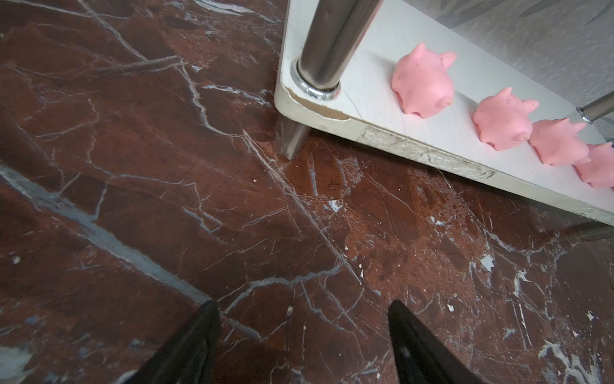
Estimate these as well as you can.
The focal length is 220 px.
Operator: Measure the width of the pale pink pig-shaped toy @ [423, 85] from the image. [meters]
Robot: About 0.04 m, judging by the image.
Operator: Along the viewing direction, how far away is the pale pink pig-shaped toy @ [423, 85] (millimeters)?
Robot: 132 mm.
